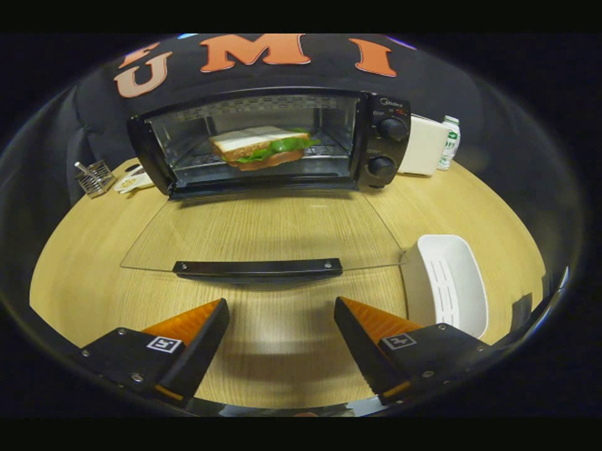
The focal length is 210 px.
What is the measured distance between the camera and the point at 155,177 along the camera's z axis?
254mm

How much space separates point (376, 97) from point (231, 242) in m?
0.261

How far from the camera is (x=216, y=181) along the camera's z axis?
28.8 cm

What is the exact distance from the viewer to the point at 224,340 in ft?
0.477

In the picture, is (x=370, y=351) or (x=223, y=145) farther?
(x=223, y=145)

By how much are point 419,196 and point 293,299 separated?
0.296 m

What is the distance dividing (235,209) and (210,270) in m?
0.125

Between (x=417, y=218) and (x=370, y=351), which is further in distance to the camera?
(x=417, y=218)

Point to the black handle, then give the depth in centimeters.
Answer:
[258,268], 18.3 centimeters

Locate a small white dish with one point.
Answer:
(132, 181)

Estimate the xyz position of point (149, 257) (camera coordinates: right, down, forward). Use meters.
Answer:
(-0.194, 0.045, 0.210)

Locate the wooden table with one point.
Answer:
(80, 264)

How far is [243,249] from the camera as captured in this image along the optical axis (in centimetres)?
22.6

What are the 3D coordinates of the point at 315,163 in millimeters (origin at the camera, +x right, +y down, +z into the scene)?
(24, -107, 299)

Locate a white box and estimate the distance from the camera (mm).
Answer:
(424, 145), 300 mm

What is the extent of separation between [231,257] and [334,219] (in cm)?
14.0

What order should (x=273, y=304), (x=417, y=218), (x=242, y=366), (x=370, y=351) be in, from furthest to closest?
(x=417, y=218)
(x=273, y=304)
(x=242, y=366)
(x=370, y=351)

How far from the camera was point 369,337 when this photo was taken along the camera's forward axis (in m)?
0.087

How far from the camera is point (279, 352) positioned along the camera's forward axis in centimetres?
14.3

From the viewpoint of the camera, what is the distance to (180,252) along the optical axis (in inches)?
8.64

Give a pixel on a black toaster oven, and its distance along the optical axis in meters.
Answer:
(376,147), 0.235 meters

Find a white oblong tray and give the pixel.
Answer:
(447,282)

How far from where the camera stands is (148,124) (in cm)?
18.7
